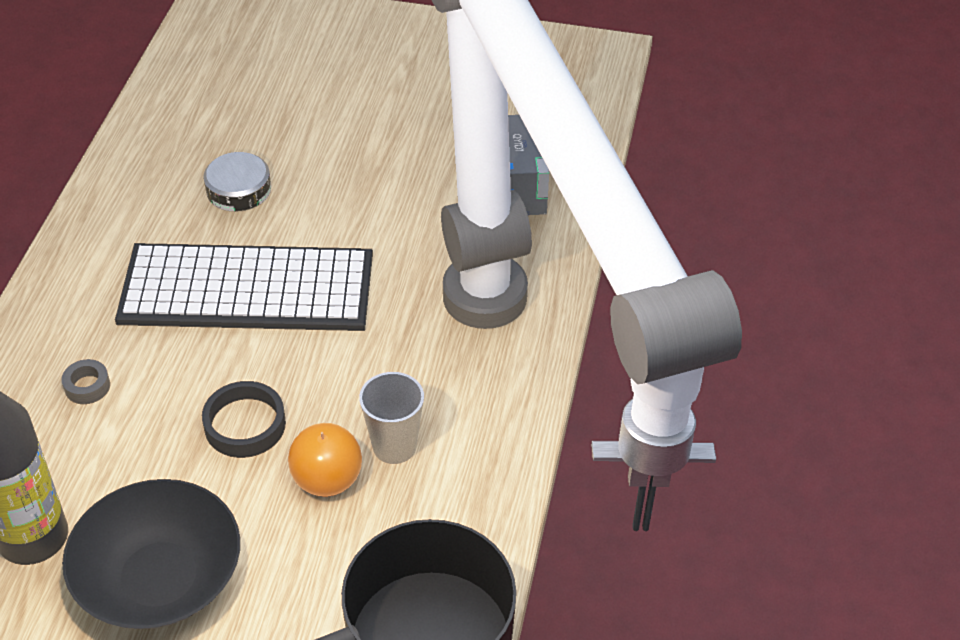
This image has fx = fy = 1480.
Give me the range from the camera to the cup at x=392, y=405.
5.4 ft
In terms of distance to the camera, which is greater: point x=204, y=521 or point x=63, y=51?
point x=63, y=51
Figure out the depth difference between the keyboard at x=246, y=287 and the closer point x=357, y=566
1.1 ft
I'd like the distance from the camera to point x=234, y=326.
5.9 ft
Guess how far point x=466, y=540 is from the lens.
4.9 ft
Could you estimate how far point x=706, y=277 is from the camera?
4.1 ft
